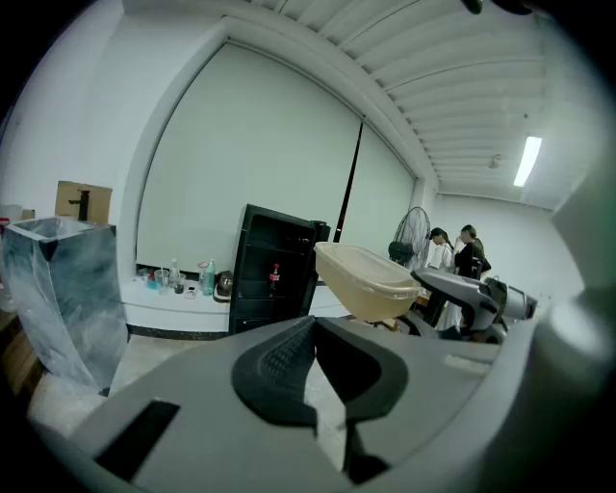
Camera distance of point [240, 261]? 22.9 in
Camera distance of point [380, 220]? 79.4 in
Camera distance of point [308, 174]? 50.4 in
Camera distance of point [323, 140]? 50.6 in
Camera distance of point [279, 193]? 46.4 in
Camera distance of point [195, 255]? 36.1 in
